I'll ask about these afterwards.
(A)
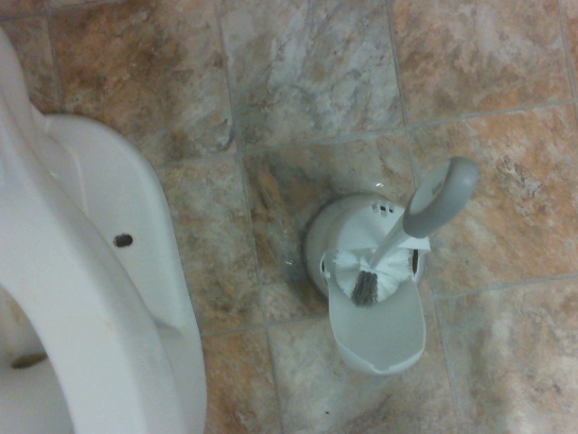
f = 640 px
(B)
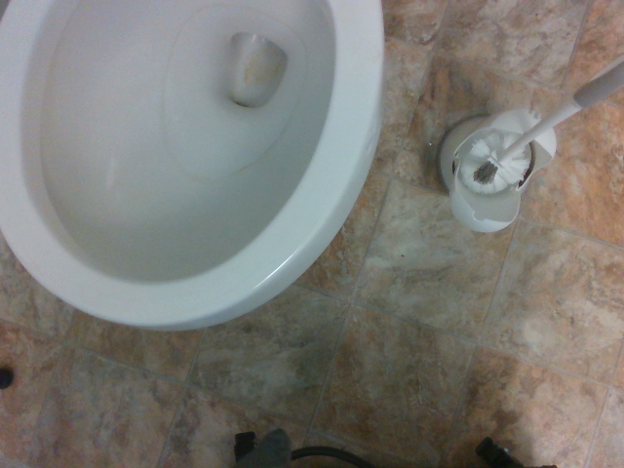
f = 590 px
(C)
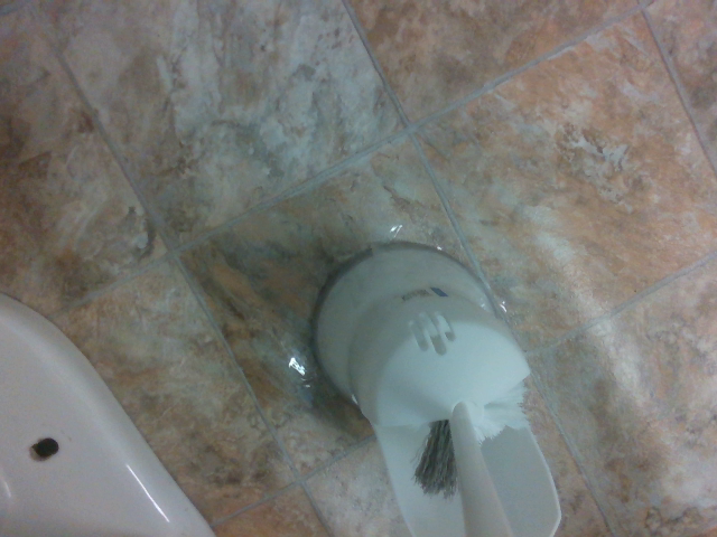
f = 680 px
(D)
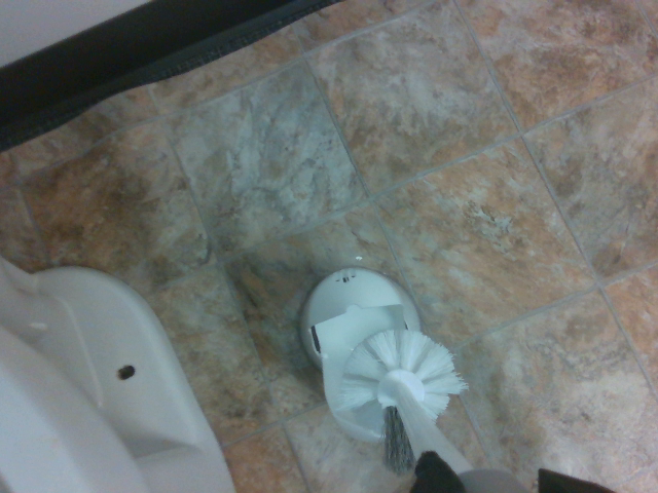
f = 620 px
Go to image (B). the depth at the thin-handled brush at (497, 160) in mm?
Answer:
740
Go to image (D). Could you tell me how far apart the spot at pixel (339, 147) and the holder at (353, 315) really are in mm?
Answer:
277
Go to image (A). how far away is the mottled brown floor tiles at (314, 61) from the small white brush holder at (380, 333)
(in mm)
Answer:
332
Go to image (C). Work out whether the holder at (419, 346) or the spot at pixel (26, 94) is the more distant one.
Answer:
spot at pixel (26, 94)
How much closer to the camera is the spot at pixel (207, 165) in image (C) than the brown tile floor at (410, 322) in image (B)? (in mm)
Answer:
376
